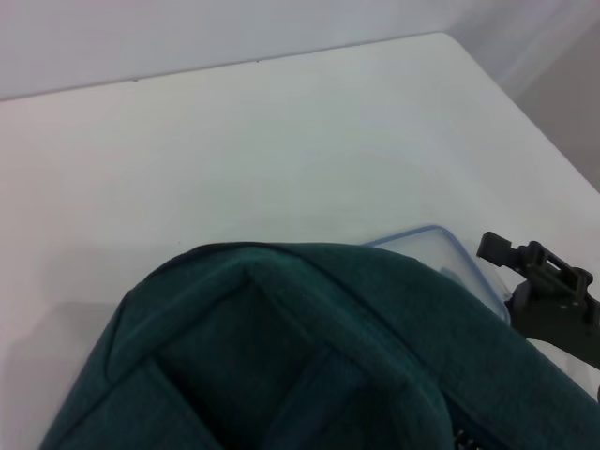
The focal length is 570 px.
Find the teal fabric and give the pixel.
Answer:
[300, 347]

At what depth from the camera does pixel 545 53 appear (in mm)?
1374

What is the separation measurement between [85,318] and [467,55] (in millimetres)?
655

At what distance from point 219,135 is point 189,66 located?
0.066m

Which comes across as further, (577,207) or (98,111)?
(577,207)

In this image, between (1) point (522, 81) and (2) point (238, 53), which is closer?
(2) point (238, 53)

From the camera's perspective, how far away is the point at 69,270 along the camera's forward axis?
1.074 feet

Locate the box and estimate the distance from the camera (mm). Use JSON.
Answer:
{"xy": [442, 254], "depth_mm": 513}

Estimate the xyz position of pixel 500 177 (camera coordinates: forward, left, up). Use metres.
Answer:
(0.645, -0.231, 0.056)

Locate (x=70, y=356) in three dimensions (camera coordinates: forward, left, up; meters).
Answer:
(0.301, 0.117, -0.068)

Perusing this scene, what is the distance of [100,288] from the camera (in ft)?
1.086

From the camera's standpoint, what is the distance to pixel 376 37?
661 millimetres

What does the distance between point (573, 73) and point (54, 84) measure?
150.6cm

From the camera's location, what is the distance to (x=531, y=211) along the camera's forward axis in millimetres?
636

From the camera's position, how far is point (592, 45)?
149.2 cm

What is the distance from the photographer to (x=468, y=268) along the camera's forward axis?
522mm

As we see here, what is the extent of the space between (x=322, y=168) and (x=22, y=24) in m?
0.254

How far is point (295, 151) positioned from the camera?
1.608ft

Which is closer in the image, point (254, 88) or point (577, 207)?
point (254, 88)
